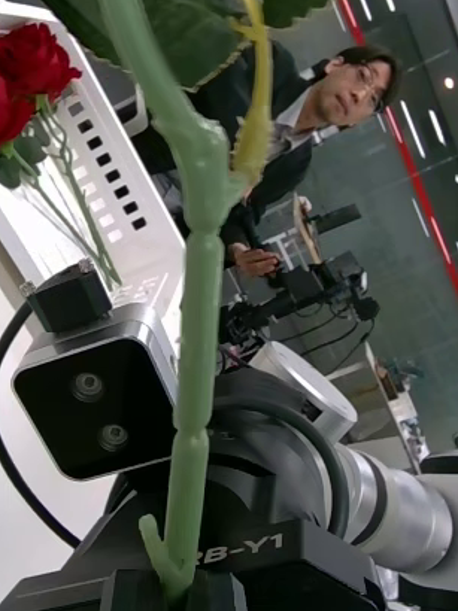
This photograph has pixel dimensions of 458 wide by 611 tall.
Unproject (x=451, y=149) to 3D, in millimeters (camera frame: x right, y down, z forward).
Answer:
(1820, -1289, 4955)

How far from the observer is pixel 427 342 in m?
5.510

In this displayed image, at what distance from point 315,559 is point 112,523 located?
0.266ft

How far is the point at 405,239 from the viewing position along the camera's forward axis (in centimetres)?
523.1

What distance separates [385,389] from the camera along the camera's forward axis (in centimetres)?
538.5

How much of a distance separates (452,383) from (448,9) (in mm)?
3197

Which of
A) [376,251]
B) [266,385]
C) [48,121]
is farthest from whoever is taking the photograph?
[376,251]

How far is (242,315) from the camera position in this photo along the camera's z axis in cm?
127.8

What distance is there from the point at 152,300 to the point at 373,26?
4727mm

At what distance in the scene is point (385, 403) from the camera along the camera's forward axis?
539.2cm

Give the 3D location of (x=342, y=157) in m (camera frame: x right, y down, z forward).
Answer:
(0.955, -1.266, 5.053)

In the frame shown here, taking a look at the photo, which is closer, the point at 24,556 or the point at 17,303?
the point at 24,556

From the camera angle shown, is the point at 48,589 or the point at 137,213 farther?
the point at 137,213

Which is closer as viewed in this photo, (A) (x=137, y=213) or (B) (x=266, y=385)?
(B) (x=266, y=385)

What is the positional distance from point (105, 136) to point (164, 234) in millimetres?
155

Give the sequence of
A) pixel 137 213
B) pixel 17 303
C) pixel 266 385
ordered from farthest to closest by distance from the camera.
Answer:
pixel 137 213 > pixel 17 303 > pixel 266 385

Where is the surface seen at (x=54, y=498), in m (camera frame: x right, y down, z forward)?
(-0.158, 0.175, 0.519)

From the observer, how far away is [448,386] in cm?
563.2

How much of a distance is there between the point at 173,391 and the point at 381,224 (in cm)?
526.3

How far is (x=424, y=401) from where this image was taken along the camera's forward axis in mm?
5699

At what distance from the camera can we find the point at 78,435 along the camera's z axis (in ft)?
0.550

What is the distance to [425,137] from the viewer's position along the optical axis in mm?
4950

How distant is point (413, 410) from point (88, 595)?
5.693 meters
